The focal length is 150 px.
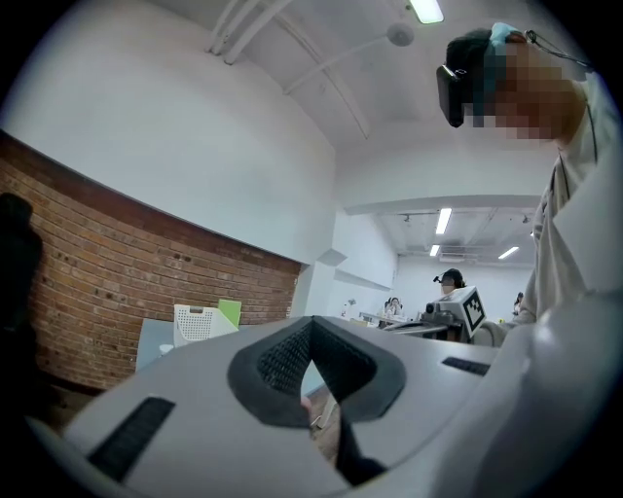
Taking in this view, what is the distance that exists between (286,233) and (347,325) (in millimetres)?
1219

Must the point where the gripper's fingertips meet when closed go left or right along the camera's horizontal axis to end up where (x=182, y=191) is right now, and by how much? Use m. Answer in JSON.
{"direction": "left", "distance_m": 0.750}

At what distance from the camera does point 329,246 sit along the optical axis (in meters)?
1.453

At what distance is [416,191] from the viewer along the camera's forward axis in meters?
1.173

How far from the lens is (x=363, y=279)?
2812mm

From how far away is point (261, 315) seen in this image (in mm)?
1233

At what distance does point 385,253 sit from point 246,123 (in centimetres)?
427.3

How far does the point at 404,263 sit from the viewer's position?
5578 millimetres

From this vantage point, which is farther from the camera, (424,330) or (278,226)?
(278,226)

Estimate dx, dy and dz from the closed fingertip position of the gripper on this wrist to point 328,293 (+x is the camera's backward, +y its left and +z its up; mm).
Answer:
(-1582, -188, -499)

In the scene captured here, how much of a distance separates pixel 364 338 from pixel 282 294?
1461 millimetres

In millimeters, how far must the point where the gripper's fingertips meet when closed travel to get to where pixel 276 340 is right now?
46

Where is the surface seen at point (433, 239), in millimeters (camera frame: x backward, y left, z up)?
(-3871, -3853, 229)

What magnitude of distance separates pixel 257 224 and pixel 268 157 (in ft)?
1.921

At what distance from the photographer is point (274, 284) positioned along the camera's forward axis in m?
1.346

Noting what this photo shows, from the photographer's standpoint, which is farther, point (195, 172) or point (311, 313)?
point (311, 313)

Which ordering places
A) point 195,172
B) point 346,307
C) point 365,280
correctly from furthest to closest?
point 365,280 → point 346,307 → point 195,172

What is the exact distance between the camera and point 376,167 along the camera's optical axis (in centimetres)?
150.9

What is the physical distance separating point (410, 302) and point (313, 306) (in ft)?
17.507

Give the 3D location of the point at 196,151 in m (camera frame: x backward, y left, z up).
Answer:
(-0.669, 0.716, 0.594)

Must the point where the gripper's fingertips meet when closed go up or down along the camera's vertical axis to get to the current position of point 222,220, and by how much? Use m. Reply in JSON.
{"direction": "up", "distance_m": 0.226}

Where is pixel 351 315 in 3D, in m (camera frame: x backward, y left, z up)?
(-2.498, -0.731, -1.264)

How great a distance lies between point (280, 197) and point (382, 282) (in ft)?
12.015

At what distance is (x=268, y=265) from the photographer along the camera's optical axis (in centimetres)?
129.5

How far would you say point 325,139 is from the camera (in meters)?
1.738

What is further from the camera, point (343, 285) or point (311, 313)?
point (343, 285)

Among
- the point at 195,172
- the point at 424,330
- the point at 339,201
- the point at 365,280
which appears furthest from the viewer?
the point at 365,280
